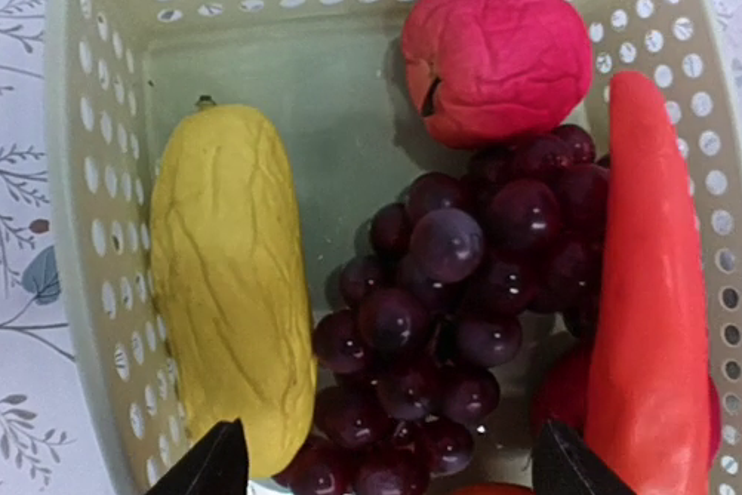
The hand-frame displacement from the fingertips to the red fruit is three centimetres to the right, six centimetres up and nine centimetres forward.
Measured from the fingertips, the carrot is seven centimetres away.
For the tool tip to get to the pale green basket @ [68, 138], move it seven centimetres to the left, six centimetres up and three centimetres forward.
The yellow corn cob is located six centimetres from the end effector's fingertips.
The grapes are positioned to the gripper's right.
